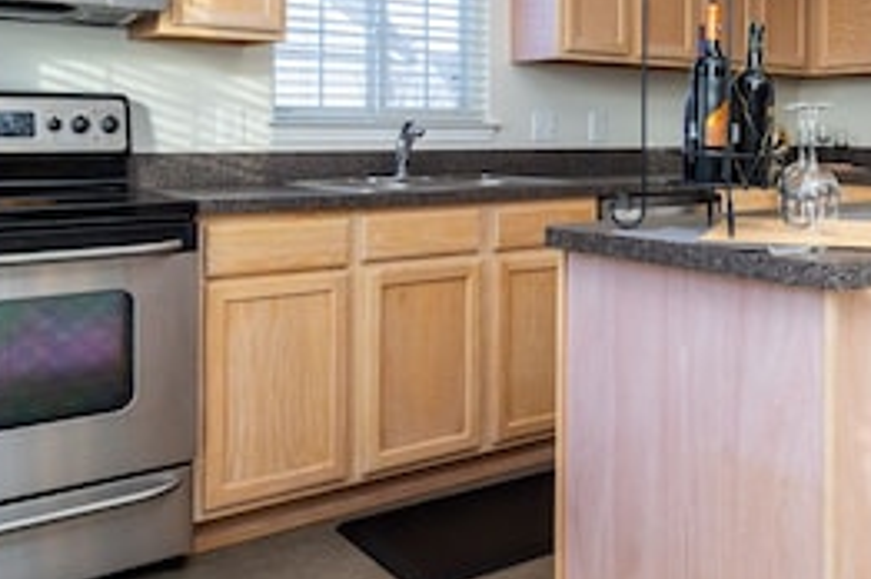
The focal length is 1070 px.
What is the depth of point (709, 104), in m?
1.782
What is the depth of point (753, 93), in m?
1.801
